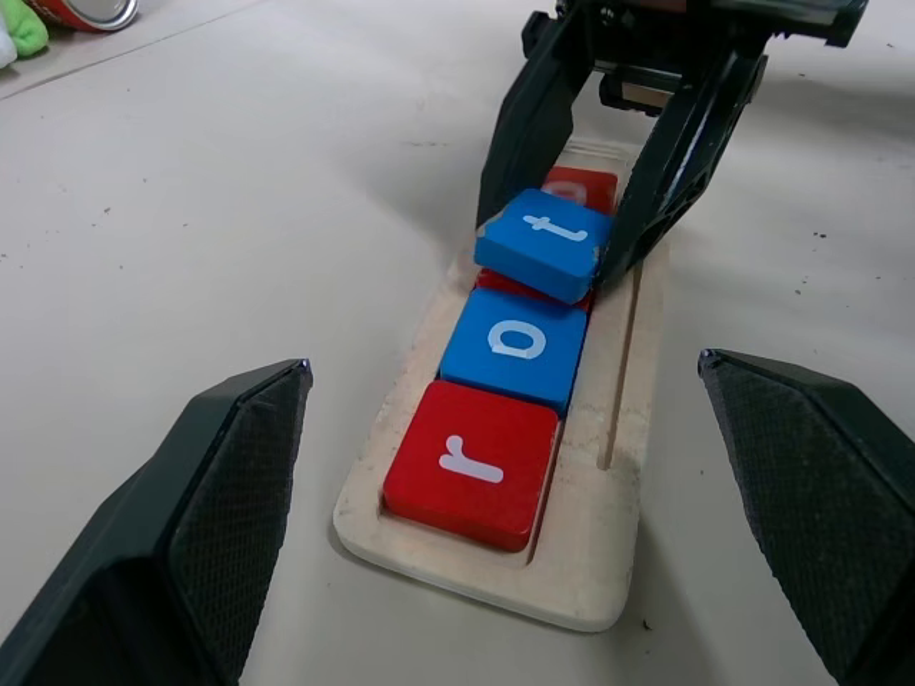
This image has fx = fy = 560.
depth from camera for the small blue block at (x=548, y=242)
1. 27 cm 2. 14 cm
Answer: 2
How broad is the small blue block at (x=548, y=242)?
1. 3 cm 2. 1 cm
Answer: 1
